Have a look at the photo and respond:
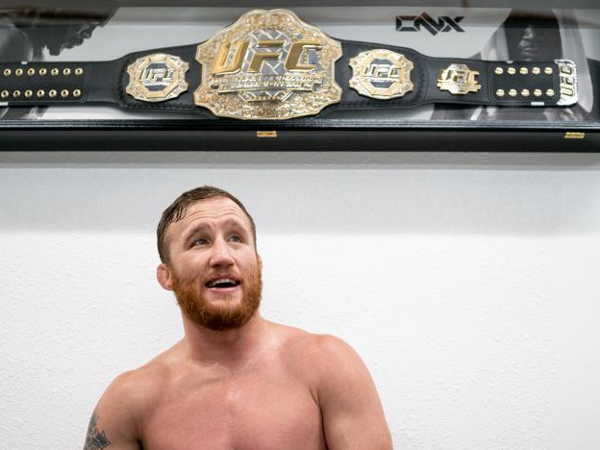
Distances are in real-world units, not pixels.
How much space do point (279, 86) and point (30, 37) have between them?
625 mm

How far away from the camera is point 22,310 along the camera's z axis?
6.51 ft

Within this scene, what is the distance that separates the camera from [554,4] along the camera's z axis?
6.69ft

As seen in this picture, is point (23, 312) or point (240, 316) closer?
point (240, 316)

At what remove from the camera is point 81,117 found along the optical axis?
2019 mm

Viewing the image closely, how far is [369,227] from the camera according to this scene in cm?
199

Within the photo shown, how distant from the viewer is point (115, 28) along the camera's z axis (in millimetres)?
2095

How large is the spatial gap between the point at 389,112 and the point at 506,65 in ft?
0.97

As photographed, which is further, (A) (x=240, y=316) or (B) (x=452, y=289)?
(B) (x=452, y=289)

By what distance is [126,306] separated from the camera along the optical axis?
1972mm

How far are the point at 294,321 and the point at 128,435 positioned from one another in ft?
1.63

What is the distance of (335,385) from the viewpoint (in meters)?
1.53

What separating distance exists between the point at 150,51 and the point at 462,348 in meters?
0.99

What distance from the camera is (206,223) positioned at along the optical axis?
1.61m

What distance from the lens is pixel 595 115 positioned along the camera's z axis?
6.40 ft

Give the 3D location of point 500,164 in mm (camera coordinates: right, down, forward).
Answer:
(463, -139, 2019)

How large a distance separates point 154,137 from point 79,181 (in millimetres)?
214

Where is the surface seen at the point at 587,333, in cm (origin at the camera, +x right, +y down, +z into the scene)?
(62, 23, 189)

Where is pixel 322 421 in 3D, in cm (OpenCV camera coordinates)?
(4, 34, 153)

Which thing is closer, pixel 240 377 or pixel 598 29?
pixel 240 377

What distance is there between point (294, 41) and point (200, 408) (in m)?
0.91
